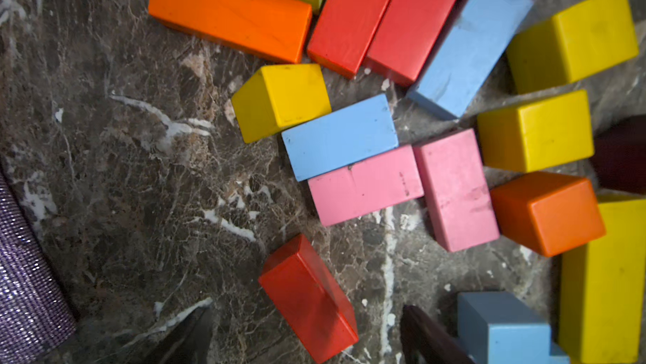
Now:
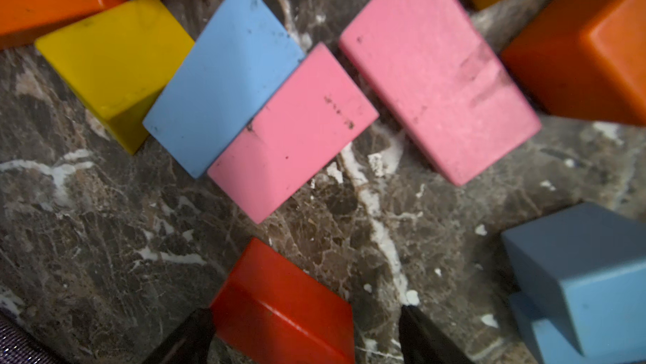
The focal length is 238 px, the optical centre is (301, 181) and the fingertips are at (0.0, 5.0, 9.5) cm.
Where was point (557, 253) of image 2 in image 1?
[488, 310]
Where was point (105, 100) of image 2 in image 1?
[283, 116]
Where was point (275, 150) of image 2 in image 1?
[358, 187]
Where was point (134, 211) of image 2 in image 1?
[220, 180]
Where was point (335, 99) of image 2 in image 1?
[405, 176]
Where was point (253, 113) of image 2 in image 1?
[355, 160]
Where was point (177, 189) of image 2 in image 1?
[264, 179]
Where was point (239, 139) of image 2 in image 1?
[339, 171]
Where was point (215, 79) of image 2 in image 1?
[343, 132]
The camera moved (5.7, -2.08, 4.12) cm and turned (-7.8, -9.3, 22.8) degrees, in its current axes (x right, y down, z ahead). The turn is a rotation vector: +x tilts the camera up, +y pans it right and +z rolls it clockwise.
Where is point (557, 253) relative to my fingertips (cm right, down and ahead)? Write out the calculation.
Match in image 1: (488, 310)
Lens distortion: small, but non-square pixels can throw off triangulation
Depth ≈ 7.7 cm
Right of the camera = (x − centre x) × depth ÷ focal length = (557 − 301) × 7.7 ÷ 238 = 8.3 cm
Down from the camera = (y − centre y) × depth ÷ focal length = (253 − 181) × 7.7 ÷ 238 = 2.3 cm
Offset = (right, down, depth) − fingertips = (8.3, 2.3, 7.7) − (0.0, 5.0, 9.5) = (8.3, -2.7, -1.8) cm
Between the fingers? no
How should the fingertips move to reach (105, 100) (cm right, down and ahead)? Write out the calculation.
Match in image 1: (283, 116)
Lens distortion: small
With the camera's turn undone = (283, 116) rotated by (7.8, 9.3, -22.8) degrees = (290, 86)
Shift in x = 290 − 105 = 185 px
Pixels from centre = 290 − 301 = -11 px
Depth = (focal length × move right − pixels from centre × move ahead) ÷ shift = (238 × 5.7 − (-11) × 4.12) ÷ 185 = (1356.6 − (-45.32)) ÷ 185 = 1401.92 ÷ 185 = 7.6 cm
Right of the camera ≈ -6.3 cm
Down from the camera ≈ -2.4 cm
Offset = (right, down, depth) − fingertips = (-6.3, -2.4, 7.6) − (0.0, 5.0, 9.5) = (-6.3, -7.4, -1.9) cm
Between the fingers? no
